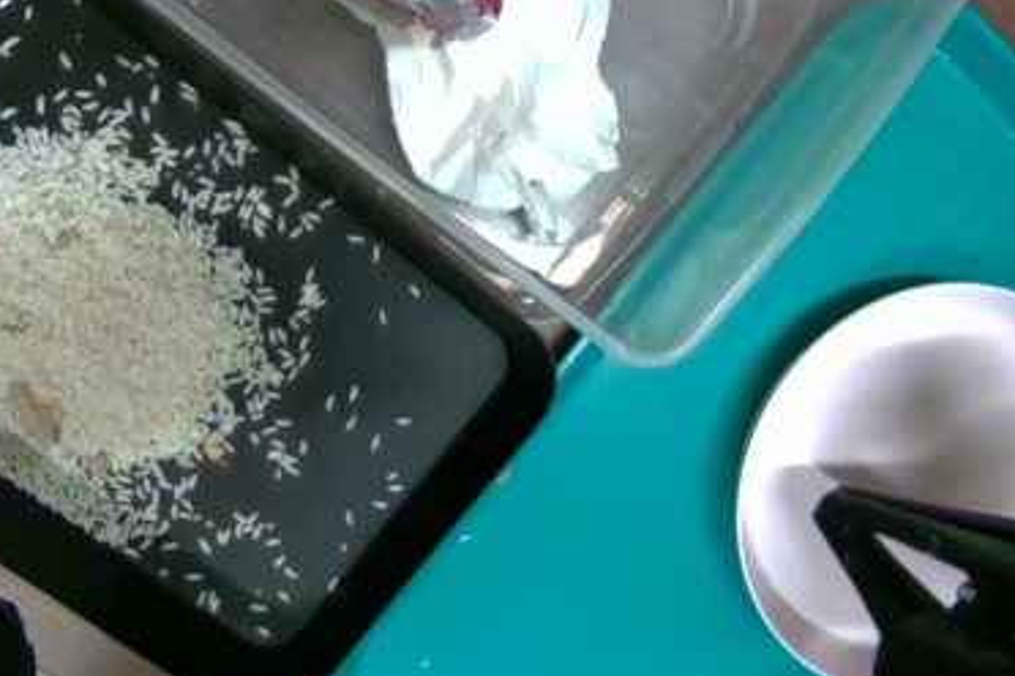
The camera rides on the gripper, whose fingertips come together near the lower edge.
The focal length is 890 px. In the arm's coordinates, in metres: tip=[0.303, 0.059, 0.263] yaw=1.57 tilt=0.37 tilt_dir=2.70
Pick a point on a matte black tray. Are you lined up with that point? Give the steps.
Matte black tray: at (446, 363)
Going straight down, the gripper lands at: (349, 338)
Offset right in the picture ≈ 0.039 m
Offset up in the picture ≈ -0.011 m
Picture right, in the arm's axes = (cos(yaw), sin(yaw)) = (cos(1.57), sin(1.57)) = (0.001, 1.000)
Picture up, in the arm's axes = (-sin(yaw), cos(yaw)) = (-1.000, 0.001)
Move = offset right × picture right + offset up × picture up = 0.039 × (0.001, 1.000) + (-0.011) × (-1.000, 0.001) = (0.011, 0.039) m
Goal = tip + move = (0.303, 0.059) + (0.011, 0.039) = (0.314, 0.098) m
Length of the move = √(0.011² + 0.039²) = 0.041 m
Lined up (within 0.02 m)? 0.041 ≥ 0.02, so no
